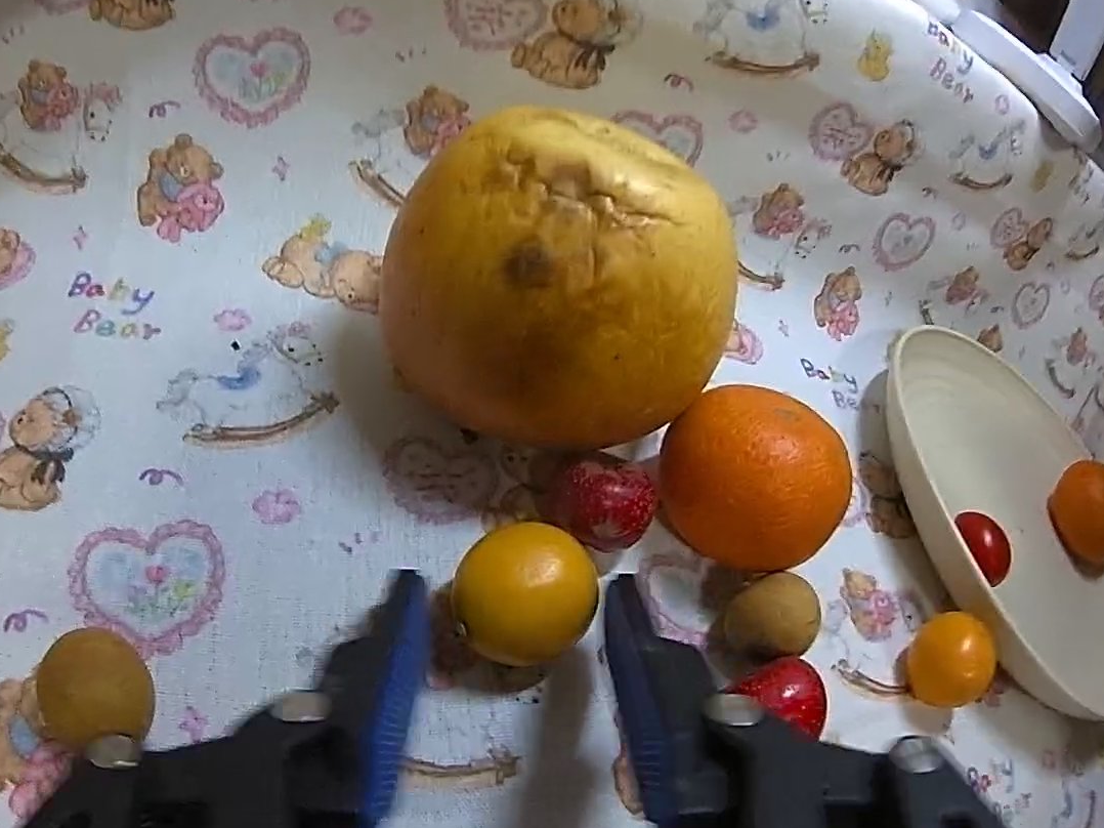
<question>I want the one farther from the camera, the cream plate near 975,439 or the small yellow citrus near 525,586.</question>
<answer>the cream plate</answer>
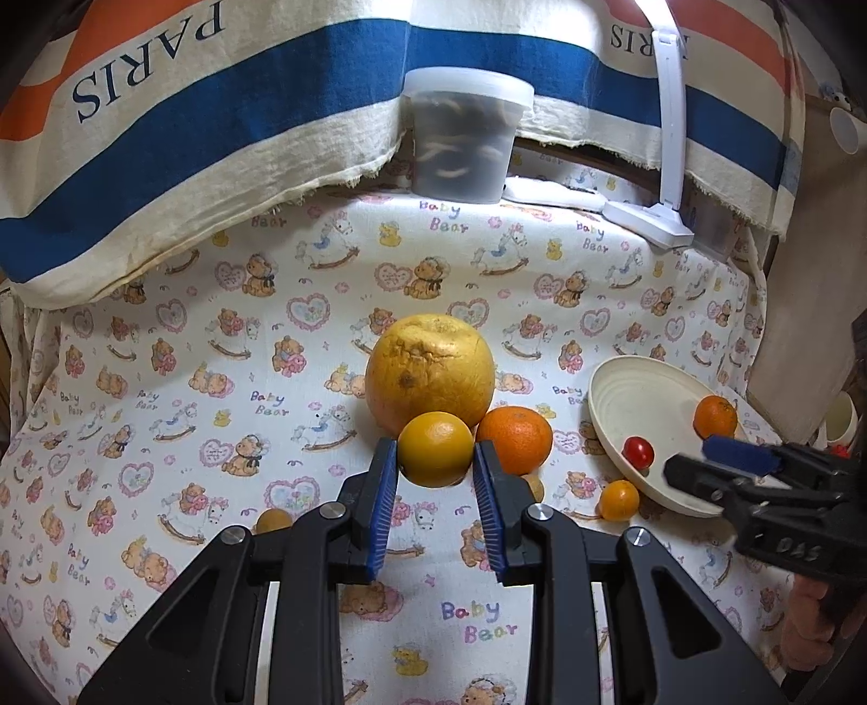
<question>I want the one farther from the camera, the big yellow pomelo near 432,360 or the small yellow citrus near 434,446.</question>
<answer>the big yellow pomelo</answer>
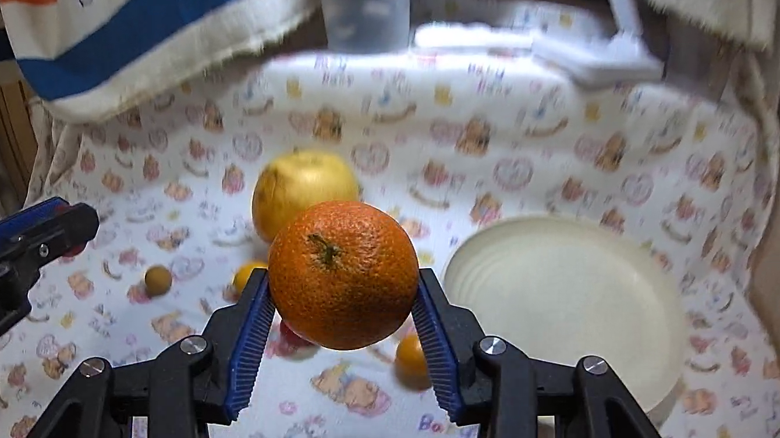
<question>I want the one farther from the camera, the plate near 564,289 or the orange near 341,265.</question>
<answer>the plate</answer>
